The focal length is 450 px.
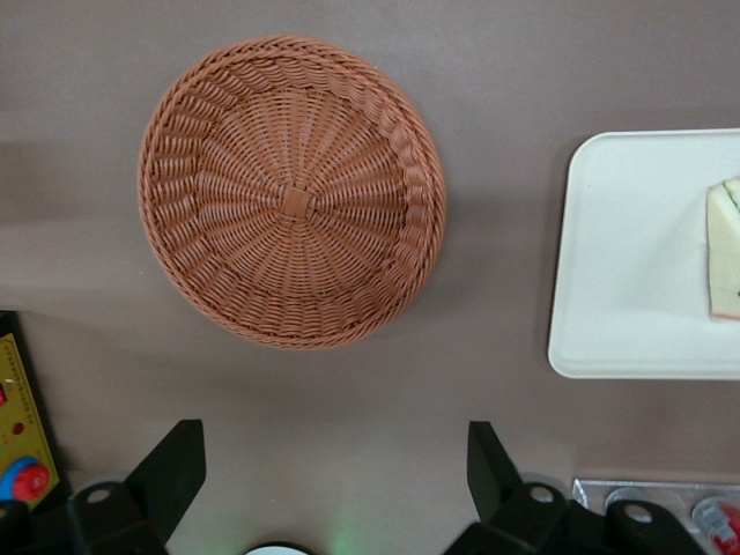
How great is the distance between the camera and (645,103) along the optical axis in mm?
415

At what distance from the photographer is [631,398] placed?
52.3cm

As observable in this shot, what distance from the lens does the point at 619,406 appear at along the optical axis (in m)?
0.53

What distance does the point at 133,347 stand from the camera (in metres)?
0.55

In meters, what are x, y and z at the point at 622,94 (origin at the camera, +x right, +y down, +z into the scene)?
(0.232, -0.176, 0.414)

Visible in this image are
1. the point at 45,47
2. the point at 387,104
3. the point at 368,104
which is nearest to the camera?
the point at 387,104

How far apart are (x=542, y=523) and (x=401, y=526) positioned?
23.61 inches

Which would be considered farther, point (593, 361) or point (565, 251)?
point (593, 361)

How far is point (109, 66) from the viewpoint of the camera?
17.29 inches

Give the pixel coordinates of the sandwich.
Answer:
[726, 249]

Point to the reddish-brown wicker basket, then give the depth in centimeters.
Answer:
(295, 191), 45.7 centimeters

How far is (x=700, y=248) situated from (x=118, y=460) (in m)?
0.76

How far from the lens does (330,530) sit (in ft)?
2.08

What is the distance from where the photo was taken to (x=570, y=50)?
1.329 ft

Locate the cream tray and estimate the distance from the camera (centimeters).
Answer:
[624, 266], 46.9 centimeters

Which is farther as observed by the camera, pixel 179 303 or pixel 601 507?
pixel 601 507

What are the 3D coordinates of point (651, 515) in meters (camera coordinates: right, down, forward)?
(0.058, 0.048, 0.093)

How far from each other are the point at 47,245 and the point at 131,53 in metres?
0.24

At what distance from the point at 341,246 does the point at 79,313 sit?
33.9 cm

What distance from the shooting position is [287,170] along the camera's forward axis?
450 mm
